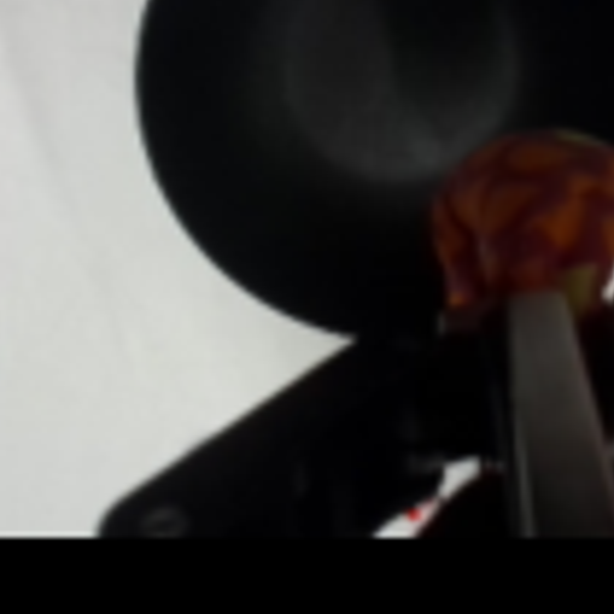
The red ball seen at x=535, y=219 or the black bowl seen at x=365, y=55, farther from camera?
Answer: The black bowl
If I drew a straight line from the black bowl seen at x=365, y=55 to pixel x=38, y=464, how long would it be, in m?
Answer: 0.255 metres
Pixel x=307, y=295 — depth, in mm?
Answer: 264 millimetres
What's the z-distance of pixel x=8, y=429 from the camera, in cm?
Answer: 37.3 centimetres
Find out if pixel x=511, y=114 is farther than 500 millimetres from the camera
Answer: No
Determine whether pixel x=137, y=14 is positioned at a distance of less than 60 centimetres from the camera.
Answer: Yes
